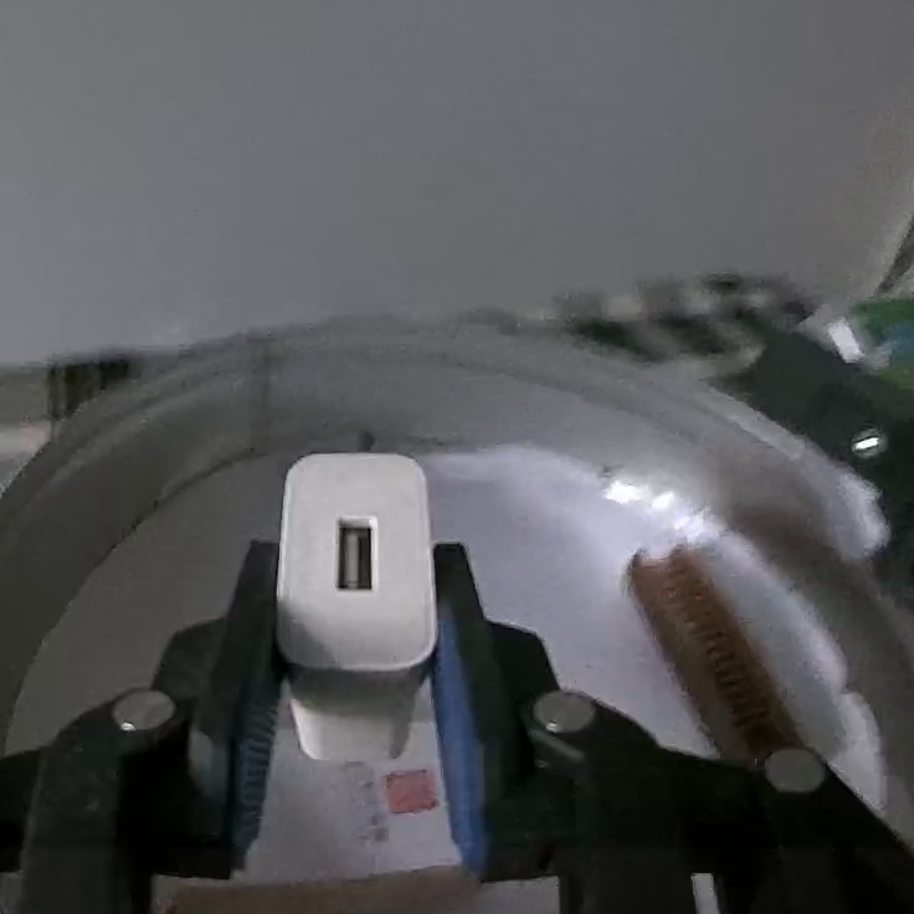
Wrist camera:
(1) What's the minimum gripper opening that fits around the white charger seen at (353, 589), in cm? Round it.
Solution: 2 centimetres
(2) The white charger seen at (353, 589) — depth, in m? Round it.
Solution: 0.11 metres
